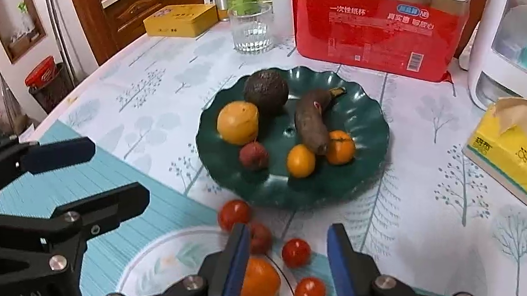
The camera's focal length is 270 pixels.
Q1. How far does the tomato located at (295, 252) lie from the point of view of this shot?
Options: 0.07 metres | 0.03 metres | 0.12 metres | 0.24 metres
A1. 0.24 metres

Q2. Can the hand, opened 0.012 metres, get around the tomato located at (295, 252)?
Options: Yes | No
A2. No

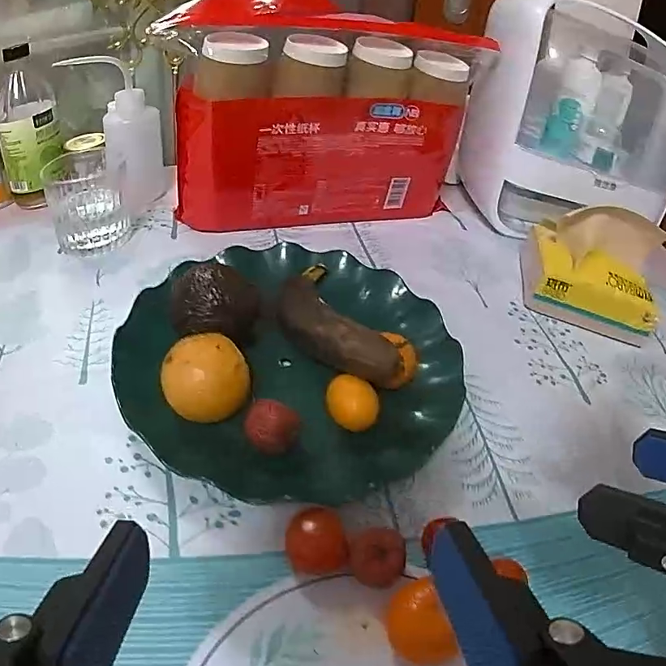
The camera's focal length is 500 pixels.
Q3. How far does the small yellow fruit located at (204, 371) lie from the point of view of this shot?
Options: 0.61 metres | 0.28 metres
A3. 0.28 metres

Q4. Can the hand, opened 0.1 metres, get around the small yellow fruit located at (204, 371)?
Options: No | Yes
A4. Yes

